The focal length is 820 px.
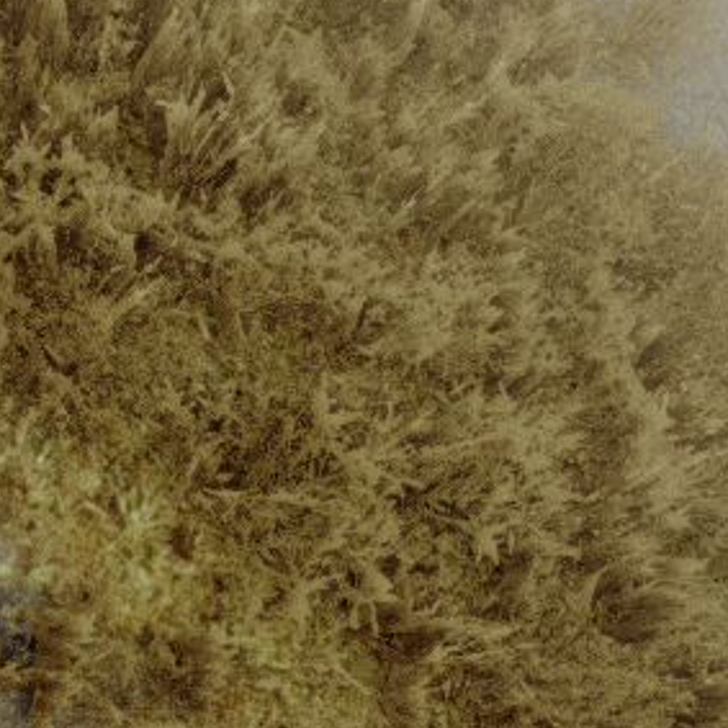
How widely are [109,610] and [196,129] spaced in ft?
5.54

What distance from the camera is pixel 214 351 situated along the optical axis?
287 cm

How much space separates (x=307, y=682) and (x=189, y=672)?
1.37 ft

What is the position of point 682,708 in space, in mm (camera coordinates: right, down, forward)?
(1196, 1324, 3296)

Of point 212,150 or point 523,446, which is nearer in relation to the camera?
point 523,446

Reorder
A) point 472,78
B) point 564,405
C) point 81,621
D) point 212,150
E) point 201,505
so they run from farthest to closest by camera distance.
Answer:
point 472,78 → point 564,405 → point 212,150 → point 201,505 → point 81,621

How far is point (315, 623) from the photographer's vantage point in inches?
106

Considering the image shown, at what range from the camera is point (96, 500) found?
2.43m

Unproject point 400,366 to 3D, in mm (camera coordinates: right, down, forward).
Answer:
(123, 13, 3332)

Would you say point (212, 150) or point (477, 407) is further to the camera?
point (212, 150)

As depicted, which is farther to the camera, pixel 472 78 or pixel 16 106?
pixel 472 78

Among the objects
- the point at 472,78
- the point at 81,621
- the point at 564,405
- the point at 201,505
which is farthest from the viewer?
the point at 472,78

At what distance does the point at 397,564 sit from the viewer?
2816 millimetres

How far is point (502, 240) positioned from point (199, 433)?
1726 mm

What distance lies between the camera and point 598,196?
3.61 metres

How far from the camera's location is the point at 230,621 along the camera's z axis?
2.52 metres

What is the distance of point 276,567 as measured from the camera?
268cm

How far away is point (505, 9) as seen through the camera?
4197 mm

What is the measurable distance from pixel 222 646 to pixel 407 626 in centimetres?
59

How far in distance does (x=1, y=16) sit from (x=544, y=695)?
9.50 feet

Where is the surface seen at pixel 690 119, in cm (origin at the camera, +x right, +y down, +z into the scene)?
(205, -156, 555)

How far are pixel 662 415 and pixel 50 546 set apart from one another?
8.30ft

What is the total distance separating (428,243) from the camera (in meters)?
3.69
